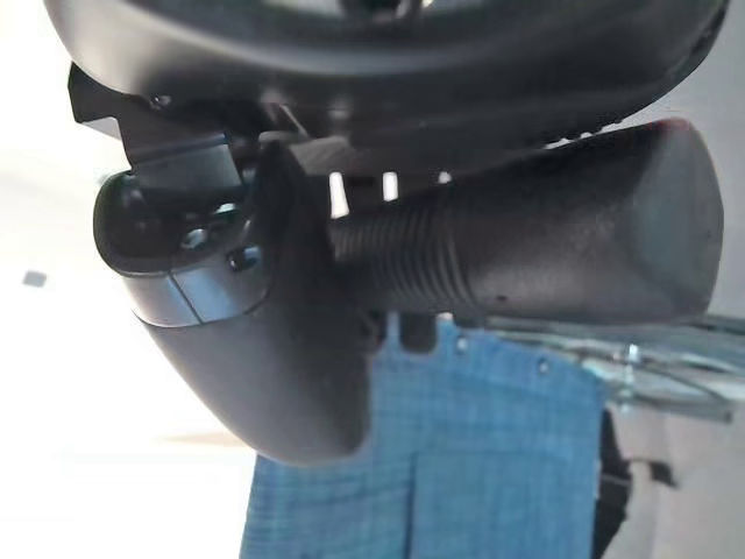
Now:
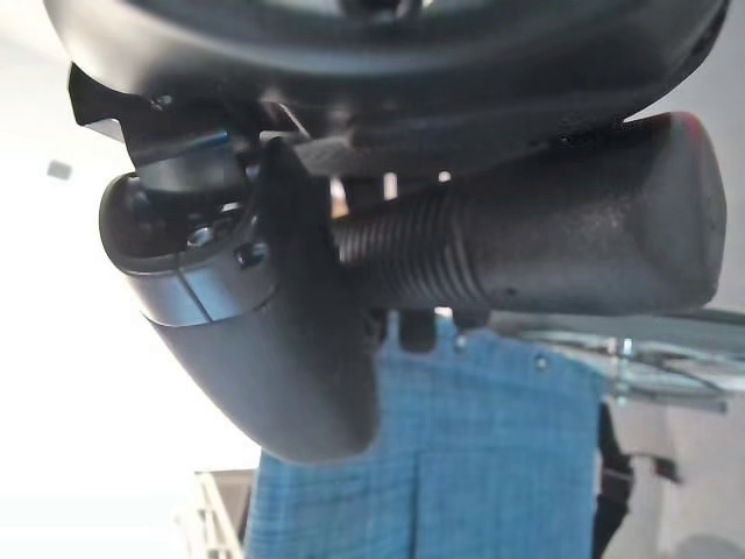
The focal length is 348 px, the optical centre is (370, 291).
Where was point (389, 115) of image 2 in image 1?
on the gripper
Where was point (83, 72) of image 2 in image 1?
on the gripper
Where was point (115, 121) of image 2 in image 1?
on the gripper
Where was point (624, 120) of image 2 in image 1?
on the gripper
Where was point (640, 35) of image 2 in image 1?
on the gripper
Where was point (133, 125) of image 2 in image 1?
on the gripper
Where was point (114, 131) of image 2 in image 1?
on the gripper
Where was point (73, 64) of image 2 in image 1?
on the gripper
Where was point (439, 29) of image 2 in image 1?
on the gripper
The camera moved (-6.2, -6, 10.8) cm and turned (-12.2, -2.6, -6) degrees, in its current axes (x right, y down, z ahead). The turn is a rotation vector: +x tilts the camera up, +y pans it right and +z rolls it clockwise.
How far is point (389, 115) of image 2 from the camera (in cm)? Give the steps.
Match in image 1: it moves with the camera, so can't triangulate
Estimated depth ≈ 5.0 cm
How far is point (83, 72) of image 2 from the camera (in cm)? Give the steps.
Match in image 1: it moves with the camera, so can't triangulate
Estimated depth ≈ 5.0 cm
